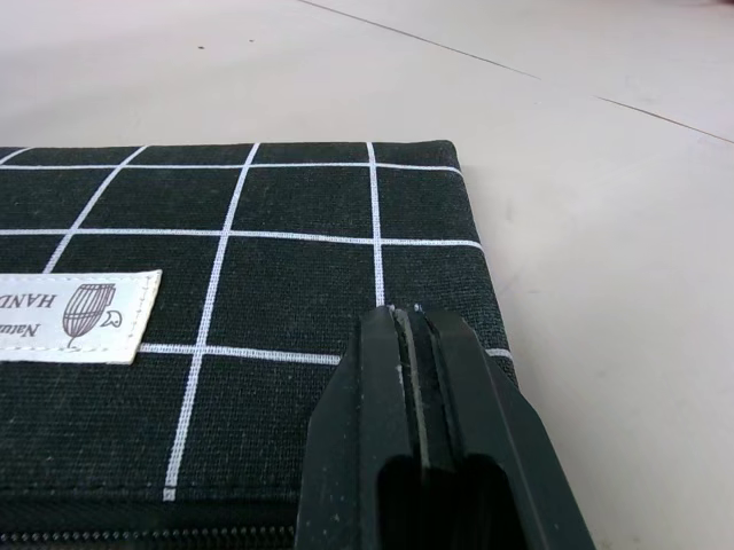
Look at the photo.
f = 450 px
- How far off is the small pale tag seen at 71,316 from whoever took this picture? Reply in plain English.
- The picture puts the small pale tag seen at 71,316 at a depth of 10.0 centimeters.
- From this vantage point, how far off is the surface at 439,352? Reply in plain English.
- The camera is separated from the surface at 439,352 by 7.2 centimeters.
- I want to know how far the surface at 669,296 is from the camera. Reply in plain English.
- From the look of it, the surface at 669,296 is 12.8 centimeters from the camera.
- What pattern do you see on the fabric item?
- It has a grid of thin white lines on a black background.
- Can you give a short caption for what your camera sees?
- Gripper over a black checked zippered item
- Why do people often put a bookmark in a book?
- It helps them find the page where they stopped reading.
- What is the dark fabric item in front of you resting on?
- A pale, flat surface
